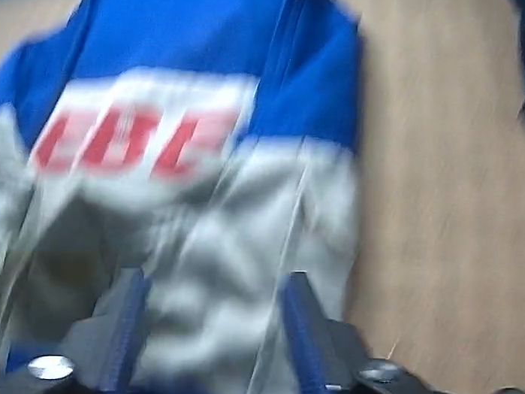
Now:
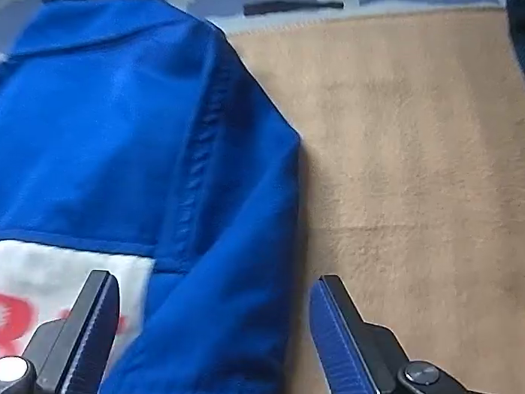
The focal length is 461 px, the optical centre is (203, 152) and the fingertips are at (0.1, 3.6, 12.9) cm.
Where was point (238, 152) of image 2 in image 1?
[315, 24]
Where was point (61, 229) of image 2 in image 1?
[183, 66]
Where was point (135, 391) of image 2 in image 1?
[258, 142]
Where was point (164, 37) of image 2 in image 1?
out of view
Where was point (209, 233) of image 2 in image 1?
[298, 67]
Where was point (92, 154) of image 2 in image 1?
[206, 20]
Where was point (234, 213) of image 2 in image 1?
[315, 57]
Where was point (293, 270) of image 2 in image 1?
[357, 92]
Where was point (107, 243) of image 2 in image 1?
[221, 73]
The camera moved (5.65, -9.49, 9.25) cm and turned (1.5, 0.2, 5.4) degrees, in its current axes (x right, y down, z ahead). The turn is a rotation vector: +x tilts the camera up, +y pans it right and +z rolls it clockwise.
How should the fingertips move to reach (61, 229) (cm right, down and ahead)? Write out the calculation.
Same point in image 1: (183, 66)
Lens distortion: small
With the camera's turn undone = (183, 66) rotated by (-1.5, -0.2, -5.4) degrees = (174, 81)
Parallax in y = 81 - 229 = -148 px
Pixels from centre = 81 - 152 = -71 px
Depth = (focal length × move down - pixels from centre × move ahead) / parallax = (461 × (-9.49) - (-71) × 9.25) / (-148) = (-4374.89 - (-656.75)) / (-148) = -3718.14 / (-148) = 25.1 cm
Right of the camera ≈ -8.1 cm
Down from the camera ≈ 4.4 cm
Offset = (right, down, depth) - fingertips = (-8.1, 4.4, 25.1) - (0.1, 3.6, 12.9) = (-8.2, 0.8, 12.2) cm
If I closed now, would that point be between the fingertips? no
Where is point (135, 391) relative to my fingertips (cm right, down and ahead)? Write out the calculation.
Same point in image 1: (258, 142)
Lens distortion: too large to triangulate
Depth ≈ 16.3 cm
Right of the camera ≈ -2.7 cm
Down from the camera ≈ 9.4 cm
Offset = (right, down, depth) - fingertips = (-2.7, 9.4, 16.3) - (0.1, 3.6, 12.9) = (-2.8, 5.8, 3.4) cm
If I closed now, would that point be between the fingertips? no
